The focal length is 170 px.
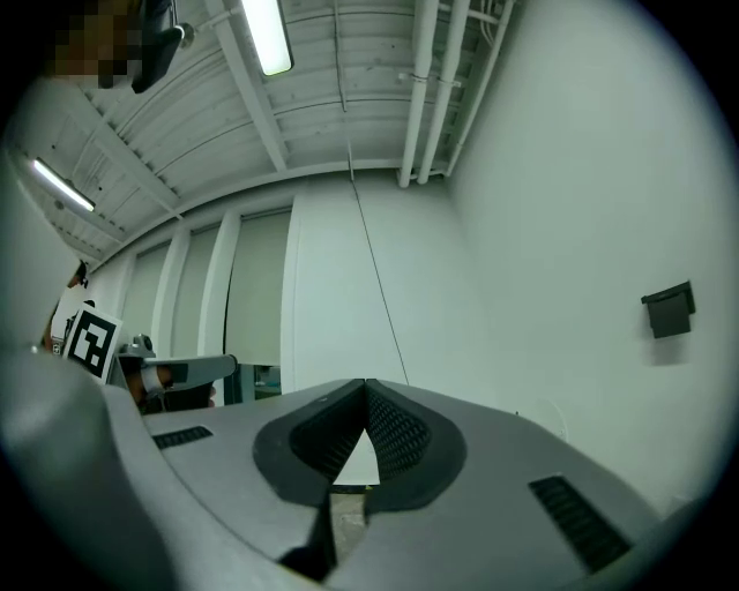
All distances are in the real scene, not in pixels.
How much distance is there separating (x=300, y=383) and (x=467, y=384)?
3.821 feet

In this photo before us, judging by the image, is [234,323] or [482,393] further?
[234,323]

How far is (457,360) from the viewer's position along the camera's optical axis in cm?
111.3

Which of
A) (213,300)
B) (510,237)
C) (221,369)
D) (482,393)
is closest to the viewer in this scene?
(221,369)

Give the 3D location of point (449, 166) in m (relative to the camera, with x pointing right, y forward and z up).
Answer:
(0.747, 1.337, 1.186)

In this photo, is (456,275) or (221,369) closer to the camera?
(221,369)

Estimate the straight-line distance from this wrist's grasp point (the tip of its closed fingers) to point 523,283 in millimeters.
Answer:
1156

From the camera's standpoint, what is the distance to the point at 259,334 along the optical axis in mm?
1372

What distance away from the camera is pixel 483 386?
3.451ft

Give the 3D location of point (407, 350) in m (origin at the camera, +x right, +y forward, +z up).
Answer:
(0.253, 1.141, -0.389)

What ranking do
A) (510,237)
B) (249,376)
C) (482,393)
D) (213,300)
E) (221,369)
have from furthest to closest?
1. (249,376)
2. (213,300)
3. (482,393)
4. (510,237)
5. (221,369)

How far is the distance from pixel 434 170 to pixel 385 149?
1.821 feet

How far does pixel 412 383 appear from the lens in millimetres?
1075

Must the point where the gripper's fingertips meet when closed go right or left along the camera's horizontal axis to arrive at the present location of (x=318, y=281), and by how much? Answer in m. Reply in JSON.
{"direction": "left", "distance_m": 0.390}

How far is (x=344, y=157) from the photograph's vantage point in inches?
57.49

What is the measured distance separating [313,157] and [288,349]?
1823 mm

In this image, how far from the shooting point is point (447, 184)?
156.3 centimetres

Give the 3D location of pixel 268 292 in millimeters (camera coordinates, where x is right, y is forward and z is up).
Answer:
(-938, 1480, 7)

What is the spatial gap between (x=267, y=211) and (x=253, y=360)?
162.4cm

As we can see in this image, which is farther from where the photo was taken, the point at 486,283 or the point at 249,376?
the point at 249,376

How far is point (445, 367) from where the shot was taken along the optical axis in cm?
110.1

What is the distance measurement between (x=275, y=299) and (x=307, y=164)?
135.7 cm

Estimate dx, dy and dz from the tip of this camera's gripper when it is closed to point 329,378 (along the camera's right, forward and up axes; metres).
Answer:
(-0.264, 0.986, -0.519)

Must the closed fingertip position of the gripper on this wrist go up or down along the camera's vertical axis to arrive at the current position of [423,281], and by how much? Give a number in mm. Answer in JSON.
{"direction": "up", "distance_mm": 147}

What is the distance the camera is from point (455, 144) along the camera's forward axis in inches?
49.11

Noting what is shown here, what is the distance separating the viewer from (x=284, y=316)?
47.90 inches

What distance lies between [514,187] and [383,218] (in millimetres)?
1021
